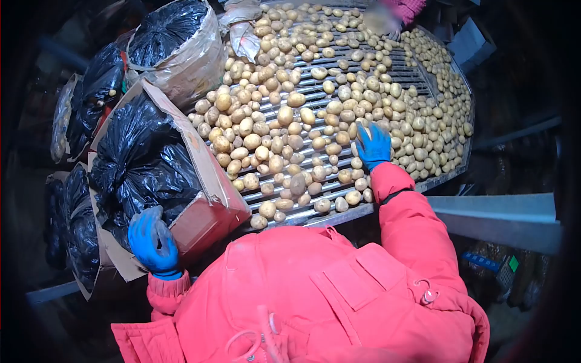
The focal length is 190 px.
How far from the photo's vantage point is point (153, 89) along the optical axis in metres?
0.351

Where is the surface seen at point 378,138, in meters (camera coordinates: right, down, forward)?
(0.266, -0.115, 0.474)

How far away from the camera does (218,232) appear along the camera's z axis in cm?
36.8

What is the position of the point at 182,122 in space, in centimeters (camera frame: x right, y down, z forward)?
(-20.9, -11.4, 32.8)

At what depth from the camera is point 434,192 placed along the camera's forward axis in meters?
0.501

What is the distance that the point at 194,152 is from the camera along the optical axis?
29.6cm

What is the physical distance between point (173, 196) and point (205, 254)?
0.165 m

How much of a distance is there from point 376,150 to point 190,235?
0.502 meters

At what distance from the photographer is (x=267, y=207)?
0.527 m

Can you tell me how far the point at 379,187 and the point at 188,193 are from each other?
0.421 m

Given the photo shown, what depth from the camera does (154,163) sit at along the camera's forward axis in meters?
0.319

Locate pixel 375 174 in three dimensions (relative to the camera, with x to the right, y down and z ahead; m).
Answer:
(0.245, -0.011, 0.465)

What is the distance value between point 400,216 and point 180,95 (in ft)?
2.218

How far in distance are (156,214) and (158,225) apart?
0.098ft

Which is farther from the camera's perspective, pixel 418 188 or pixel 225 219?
pixel 418 188

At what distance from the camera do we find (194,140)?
0.318 metres

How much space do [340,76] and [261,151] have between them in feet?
1.241

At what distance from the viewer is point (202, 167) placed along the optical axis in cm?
29.5

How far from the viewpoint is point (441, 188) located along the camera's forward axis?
1.630 ft
